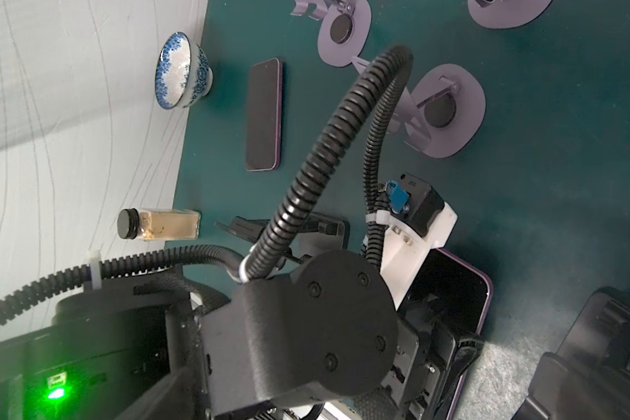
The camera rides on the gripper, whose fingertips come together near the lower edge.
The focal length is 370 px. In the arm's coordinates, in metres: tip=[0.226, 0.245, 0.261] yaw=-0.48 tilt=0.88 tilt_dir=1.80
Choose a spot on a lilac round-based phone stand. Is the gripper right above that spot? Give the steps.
Lilac round-based phone stand: at (512, 11)
Where the gripper would land: (572, 299)
Offset right in the picture ≈ -0.030 m
Offset up in the picture ≈ 0.235 m
Picture right, in the arm's axes = (cos(yaw), sin(yaw)) = (cos(-0.48), sin(-0.48)) = (0.887, -0.462)
Picture up, in the arm's axes = (-sin(yaw), cos(yaw)) = (0.462, 0.887)
Move = offset right × picture right + offset up × picture up = -0.030 × (0.887, -0.462) + 0.235 × (0.462, 0.887) = (0.082, 0.222) m
Goal = tip + move = (0.226, 0.245) + (0.082, 0.222) = (0.308, 0.467) m
Length of the move = √(0.082² + 0.222²) = 0.237 m
Lined up (within 0.02 m)? 0.237 ≥ 0.02, so no
